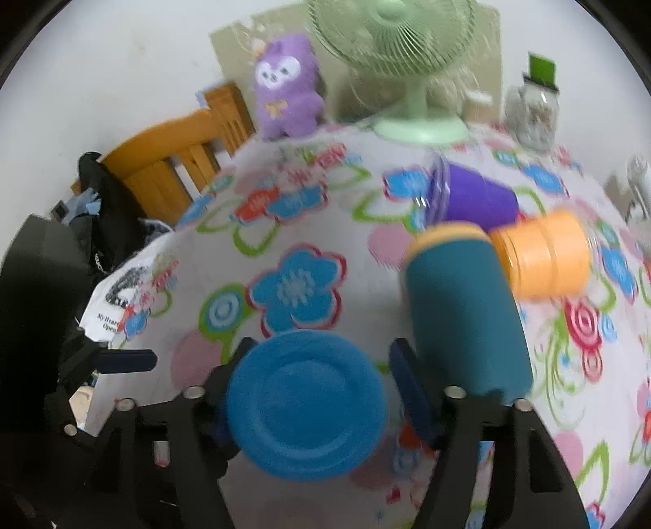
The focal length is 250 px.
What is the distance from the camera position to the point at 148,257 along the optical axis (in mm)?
488

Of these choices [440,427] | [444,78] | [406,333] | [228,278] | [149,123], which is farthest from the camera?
[149,123]

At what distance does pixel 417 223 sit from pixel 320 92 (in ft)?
1.25

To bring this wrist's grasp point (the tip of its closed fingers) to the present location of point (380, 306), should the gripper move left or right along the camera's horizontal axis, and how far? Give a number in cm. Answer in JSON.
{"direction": "right", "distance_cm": 4.1}

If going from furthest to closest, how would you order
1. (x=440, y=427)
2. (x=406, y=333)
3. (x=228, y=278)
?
1. (x=228, y=278)
2. (x=406, y=333)
3. (x=440, y=427)

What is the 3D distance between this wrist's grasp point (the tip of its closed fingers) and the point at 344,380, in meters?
0.05

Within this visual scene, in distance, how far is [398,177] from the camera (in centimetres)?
27.9

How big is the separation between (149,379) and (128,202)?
814mm

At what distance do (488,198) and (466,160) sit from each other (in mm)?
185

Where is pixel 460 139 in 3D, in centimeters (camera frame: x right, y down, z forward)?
(22.4, -22.7, 31.7)

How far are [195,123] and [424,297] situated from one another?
2.041 feet

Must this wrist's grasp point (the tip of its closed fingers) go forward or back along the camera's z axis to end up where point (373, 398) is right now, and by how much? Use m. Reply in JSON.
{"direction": "back", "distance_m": 0.056}

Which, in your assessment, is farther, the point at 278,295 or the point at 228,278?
the point at 228,278

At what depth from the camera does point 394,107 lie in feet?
1.19

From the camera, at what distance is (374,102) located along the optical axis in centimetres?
42.3

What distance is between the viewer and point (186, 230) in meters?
0.30

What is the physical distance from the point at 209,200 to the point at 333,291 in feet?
0.87

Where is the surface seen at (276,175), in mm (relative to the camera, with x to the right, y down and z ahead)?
(-68, -148, 337)

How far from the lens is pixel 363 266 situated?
0.21 meters

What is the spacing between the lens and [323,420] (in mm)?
72

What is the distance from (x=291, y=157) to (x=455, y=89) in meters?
0.38

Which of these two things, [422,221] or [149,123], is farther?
[149,123]

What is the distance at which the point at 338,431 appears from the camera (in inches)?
2.75

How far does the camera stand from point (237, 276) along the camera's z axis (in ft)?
0.76

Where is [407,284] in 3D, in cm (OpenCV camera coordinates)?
(5.4, 0.4, 15.4)

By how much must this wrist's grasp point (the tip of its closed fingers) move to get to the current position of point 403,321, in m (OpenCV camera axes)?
(0.056, -0.006, 0.041)
